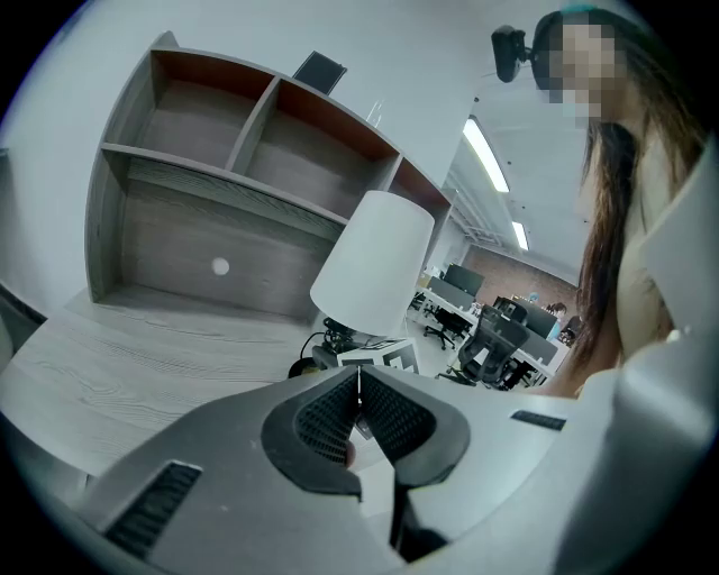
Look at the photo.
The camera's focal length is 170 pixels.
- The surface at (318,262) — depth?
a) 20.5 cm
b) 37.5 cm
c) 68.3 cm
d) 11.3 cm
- b) 37.5 cm
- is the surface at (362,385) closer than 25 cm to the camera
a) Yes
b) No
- a) Yes
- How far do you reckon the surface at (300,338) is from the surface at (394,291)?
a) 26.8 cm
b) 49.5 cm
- a) 26.8 cm
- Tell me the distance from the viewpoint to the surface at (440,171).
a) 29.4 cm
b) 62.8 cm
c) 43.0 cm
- c) 43.0 cm
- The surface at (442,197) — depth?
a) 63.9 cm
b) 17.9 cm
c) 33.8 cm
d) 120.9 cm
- c) 33.8 cm
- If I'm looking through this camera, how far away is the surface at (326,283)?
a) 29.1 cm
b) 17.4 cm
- b) 17.4 cm
